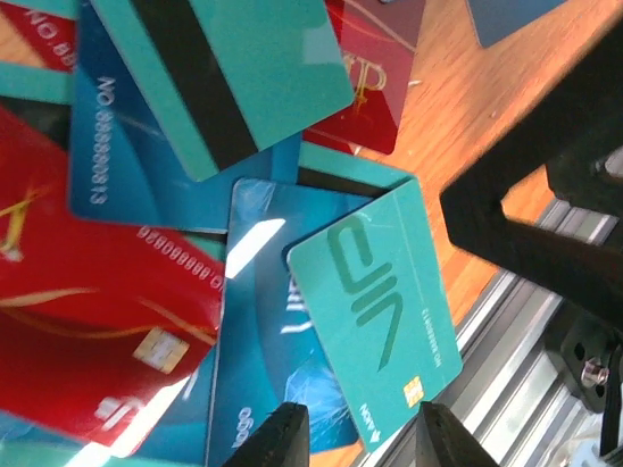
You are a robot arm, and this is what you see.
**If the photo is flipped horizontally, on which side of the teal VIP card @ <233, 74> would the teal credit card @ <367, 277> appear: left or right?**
left

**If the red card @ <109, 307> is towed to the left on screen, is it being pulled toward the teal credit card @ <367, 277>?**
no

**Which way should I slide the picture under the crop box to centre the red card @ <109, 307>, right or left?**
right

